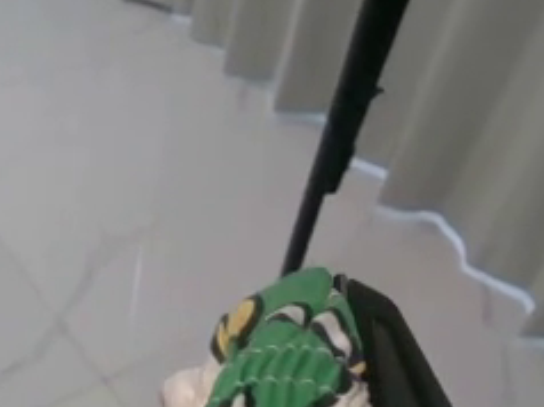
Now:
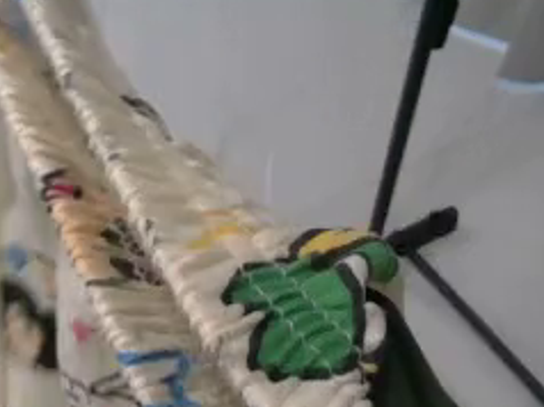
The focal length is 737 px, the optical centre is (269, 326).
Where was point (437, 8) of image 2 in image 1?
[333, 153]
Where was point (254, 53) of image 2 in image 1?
[127, 167]
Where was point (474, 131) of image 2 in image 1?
[355, 258]
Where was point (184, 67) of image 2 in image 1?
[48, 179]
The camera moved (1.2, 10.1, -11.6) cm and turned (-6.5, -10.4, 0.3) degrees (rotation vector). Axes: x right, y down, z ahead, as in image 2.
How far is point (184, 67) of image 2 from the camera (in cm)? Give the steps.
Match in image 1: (48, 179)
Lens distortion: small
Corrected for the turn = (48, 179) rotated by (6.5, 10.4, -0.3) degrees = (183, 98)
Disparity in y = 98 − 67 = 31 px
Pixels from centre = 98 − 326 = -228 px
Depth = (focal length × move down − pixels from centre × move ahead) ÷ disparity = (737 × 10.1 − (-228) × (-11.6)) ÷ 31 = (7443.7 − 2644.8) ÷ 31 = 4798.9 ÷ 31 = 154.8 cm
